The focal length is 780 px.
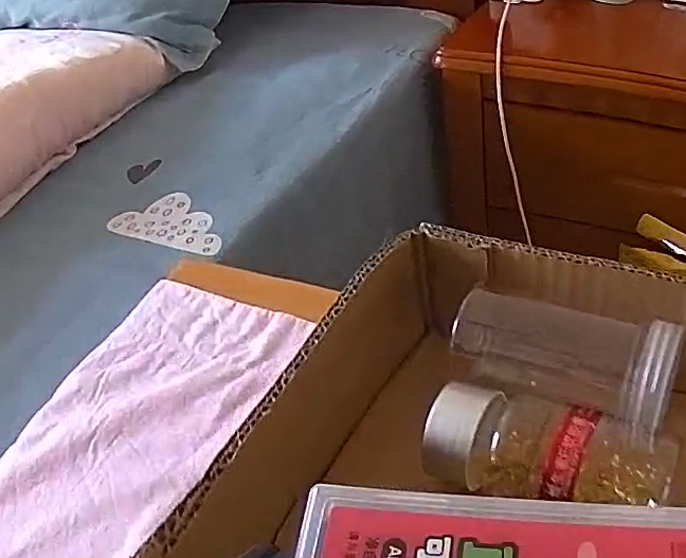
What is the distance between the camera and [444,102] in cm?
89.5

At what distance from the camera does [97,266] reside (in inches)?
26.37

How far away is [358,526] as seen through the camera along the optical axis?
0.126 m

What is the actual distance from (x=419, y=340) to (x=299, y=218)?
38.2 centimetres

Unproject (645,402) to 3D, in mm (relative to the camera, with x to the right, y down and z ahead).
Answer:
(111, 45, 275)

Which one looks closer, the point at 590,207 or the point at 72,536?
the point at 72,536

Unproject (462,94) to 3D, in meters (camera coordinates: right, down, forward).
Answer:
(0.128, -0.210, 0.873)

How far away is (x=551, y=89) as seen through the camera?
2.659ft

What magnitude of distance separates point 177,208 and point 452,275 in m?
0.425

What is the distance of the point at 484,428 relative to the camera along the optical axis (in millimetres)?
280

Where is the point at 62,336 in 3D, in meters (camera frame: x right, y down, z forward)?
(-0.226, 0.040, 0.605)

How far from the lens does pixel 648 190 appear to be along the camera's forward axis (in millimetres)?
833

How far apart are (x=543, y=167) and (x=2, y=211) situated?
1.955ft

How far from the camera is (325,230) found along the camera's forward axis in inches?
30.78

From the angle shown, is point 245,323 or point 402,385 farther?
point 245,323

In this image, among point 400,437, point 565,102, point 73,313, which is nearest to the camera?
point 400,437

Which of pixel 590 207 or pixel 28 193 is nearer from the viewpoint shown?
pixel 28 193

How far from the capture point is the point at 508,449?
0.272m

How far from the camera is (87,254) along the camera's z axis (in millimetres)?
685

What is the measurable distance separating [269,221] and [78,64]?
0.336 meters

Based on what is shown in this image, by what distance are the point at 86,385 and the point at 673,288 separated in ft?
1.011

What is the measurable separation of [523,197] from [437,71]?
0.185 m

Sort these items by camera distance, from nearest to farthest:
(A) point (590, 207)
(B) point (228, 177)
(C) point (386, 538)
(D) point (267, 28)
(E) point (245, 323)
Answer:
(C) point (386, 538) → (E) point (245, 323) → (B) point (228, 177) → (A) point (590, 207) → (D) point (267, 28)
